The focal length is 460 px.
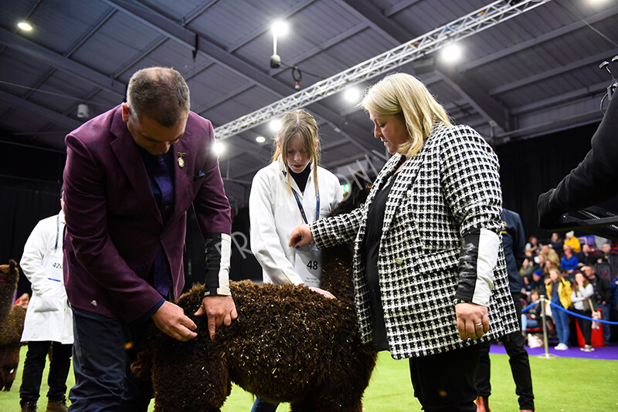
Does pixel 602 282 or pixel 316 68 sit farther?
pixel 316 68

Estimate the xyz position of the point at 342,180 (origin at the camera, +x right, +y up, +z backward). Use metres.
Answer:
(1.08, 0.80, -14.73)

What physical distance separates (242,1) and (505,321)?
9.79 meters

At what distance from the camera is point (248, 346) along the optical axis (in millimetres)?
1804

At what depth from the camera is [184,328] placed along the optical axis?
67.6 inches

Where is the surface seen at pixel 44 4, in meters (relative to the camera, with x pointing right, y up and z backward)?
(-5.84, 4.46, -10.15)

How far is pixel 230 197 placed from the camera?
1969 cm

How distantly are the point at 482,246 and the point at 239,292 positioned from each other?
979 millimetres

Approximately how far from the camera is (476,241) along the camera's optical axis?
1.57 metres

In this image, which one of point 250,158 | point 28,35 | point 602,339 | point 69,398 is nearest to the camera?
point 69,398

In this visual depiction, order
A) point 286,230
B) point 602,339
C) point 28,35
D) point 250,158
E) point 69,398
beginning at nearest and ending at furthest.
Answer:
1. point 69,398
2. point 286,230
3. point 602,339
4. point 28,35
5. point 250,158

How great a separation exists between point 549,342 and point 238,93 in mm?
10079

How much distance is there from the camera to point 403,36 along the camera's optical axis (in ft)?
33.6

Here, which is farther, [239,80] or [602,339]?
[239,80]

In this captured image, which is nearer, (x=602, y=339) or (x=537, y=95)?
(x=602, y=339)

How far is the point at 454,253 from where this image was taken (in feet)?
5.54

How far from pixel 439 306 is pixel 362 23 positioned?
31.1 feet

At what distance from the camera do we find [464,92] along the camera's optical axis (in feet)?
37.9

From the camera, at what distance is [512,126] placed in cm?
1310

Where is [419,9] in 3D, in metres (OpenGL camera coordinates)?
(2.32, 4.12, -9.63)

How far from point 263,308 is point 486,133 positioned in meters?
13.1

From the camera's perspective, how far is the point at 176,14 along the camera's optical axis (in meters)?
10.7

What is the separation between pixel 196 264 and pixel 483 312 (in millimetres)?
17531
